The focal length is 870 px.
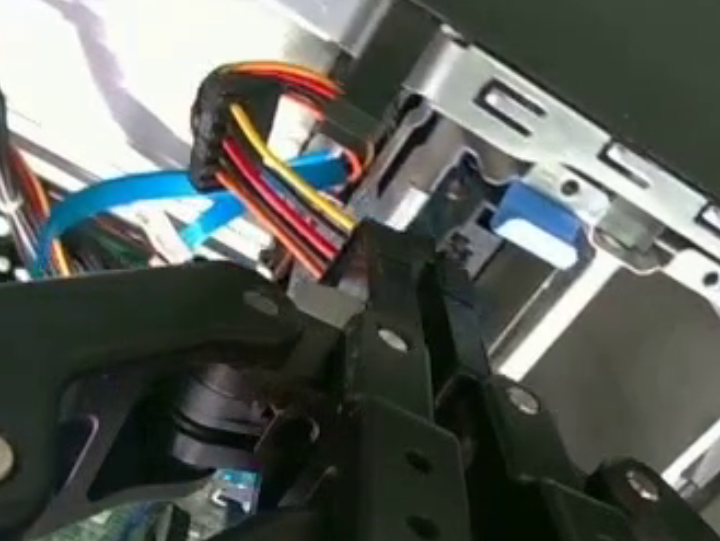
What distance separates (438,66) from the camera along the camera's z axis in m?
0.144

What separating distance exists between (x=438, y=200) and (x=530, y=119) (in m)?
0.038

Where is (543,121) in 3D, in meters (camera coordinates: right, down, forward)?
(0.031, -0.025, 0.148)

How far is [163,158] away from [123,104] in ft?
0.079

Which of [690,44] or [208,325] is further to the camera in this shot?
[690,44]

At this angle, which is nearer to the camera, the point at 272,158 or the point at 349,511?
the point at 349,511

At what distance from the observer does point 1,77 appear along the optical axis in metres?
0.317

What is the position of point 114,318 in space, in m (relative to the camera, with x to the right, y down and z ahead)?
(-0.027, 0.005, 0.095)

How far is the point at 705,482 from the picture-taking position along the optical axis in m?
0.183

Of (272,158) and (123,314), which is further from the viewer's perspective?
(272,158)

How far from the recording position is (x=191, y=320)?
102 millimetres

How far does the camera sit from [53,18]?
12.06 inches

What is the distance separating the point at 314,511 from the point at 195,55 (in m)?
0.253

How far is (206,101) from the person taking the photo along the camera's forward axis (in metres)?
0.170

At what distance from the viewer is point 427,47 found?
0.143m

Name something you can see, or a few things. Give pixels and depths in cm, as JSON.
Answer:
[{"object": "bracket", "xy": [528, 220], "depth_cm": 16.4}]

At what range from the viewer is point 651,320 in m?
0.253
